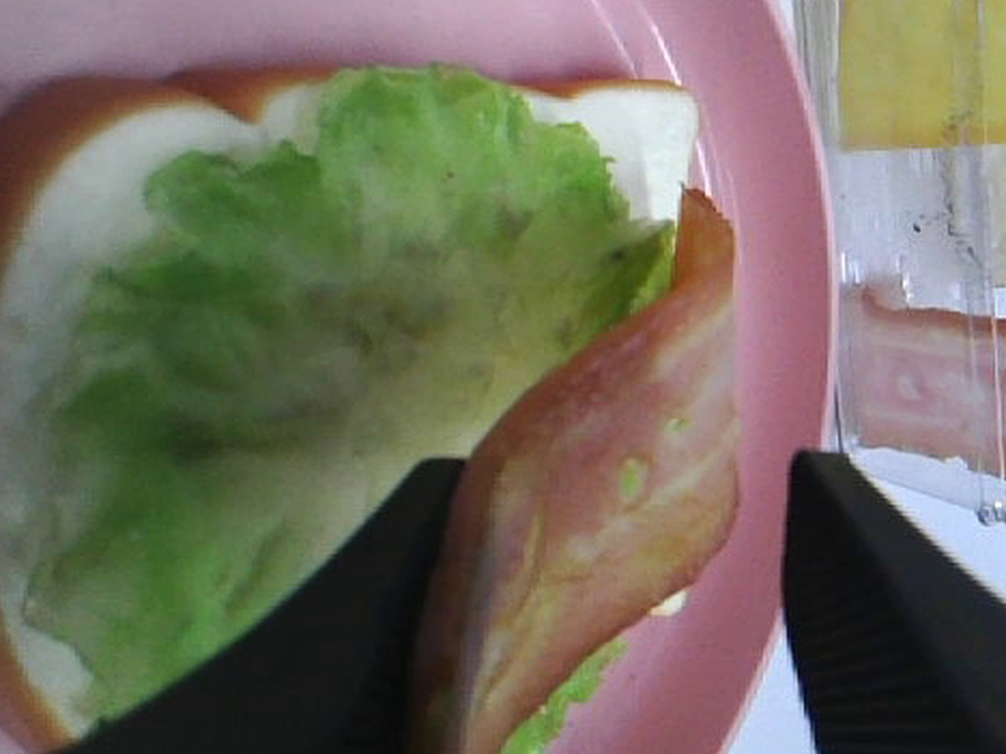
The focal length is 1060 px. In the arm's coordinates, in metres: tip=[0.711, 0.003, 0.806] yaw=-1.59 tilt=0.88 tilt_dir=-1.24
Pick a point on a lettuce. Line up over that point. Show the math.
Lettuce: pixel (345, 293)
Spot straight below the gripper: (369, 447)
Offset right in the picture ~ -0.004 m
Offset up in the picture ~ 0.023 m
Picture right, in the arm's axes = (cos(yaw), sin(yaw)) = (cos(-1.59), sin(-1.59)) = (-0.019, -1.000)
Picture up, in the arm's axes = (-sin(yaw), cos(yaw)) = (1.000, -0.019)
Move = offset right * picture right + offset up * picture up = -0.004 * (-0.019, -1.000) + 0.023 * (1.000, -0.019) = (0.023, 0.004) m
Goal = tip + move = (0.711, 0.003) + (0.023, 0.004) = (0.734, 0.007) m
Length of the move = sqrt(0.023**2 + 0.004**2) = 0.023 m
Lined up already (within 0.02 m)? 0.023 >= 0.02, so no
